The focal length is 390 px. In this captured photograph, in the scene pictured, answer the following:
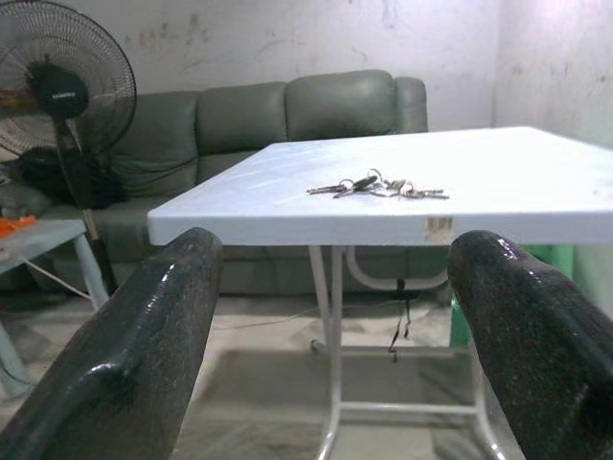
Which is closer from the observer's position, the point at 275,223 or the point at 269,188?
the point at 275,223

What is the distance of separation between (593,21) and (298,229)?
121.7 centimetres

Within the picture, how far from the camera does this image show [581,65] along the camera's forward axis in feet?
3.88

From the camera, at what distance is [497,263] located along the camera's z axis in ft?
0.26

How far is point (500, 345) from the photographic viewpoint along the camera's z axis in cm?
7.8

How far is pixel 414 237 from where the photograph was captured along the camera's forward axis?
18.02 inches

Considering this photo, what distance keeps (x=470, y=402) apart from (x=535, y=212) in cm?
83.0

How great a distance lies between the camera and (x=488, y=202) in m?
0.48

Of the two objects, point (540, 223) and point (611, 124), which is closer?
point (540, 223)

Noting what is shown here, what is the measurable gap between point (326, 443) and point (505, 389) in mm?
963

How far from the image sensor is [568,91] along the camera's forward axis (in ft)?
4.11

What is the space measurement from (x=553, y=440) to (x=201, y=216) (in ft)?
1.59

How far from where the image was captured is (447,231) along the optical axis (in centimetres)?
45.0

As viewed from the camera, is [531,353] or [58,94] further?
[58,94]

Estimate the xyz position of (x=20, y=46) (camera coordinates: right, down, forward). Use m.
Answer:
(-0.836, -0.527, 1.138)

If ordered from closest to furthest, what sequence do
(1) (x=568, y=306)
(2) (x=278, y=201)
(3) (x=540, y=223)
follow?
(1) (x=568, y=306)
(3) (x=540, y=223)
(2) (x=278, y=201)

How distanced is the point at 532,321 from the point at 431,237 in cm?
40.2

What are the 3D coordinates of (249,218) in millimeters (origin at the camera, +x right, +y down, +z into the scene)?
(-72, -11, 497)

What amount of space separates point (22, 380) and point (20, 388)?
2.8 centimetres

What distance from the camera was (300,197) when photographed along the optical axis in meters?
0.56

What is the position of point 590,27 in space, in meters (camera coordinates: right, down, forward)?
(0.834, -0.583, 1.138)

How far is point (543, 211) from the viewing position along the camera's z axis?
1.435ft

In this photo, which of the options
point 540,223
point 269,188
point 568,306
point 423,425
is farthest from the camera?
point 423,425
